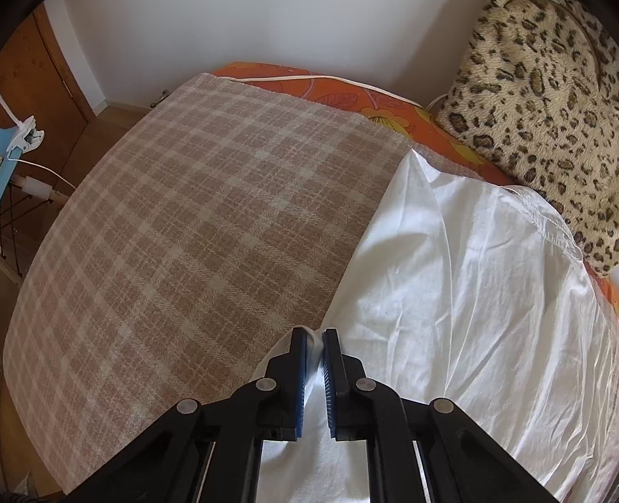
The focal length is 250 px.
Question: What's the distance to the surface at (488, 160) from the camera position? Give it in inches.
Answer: 9.4 in

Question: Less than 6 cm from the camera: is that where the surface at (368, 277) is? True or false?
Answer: false

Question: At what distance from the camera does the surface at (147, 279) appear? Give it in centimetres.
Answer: 16.8 cm

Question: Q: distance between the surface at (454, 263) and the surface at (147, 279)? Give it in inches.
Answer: 9.2 in

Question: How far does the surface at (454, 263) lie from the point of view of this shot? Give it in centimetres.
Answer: 16.6 cm

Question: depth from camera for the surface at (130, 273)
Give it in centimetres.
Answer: 16.9 cm

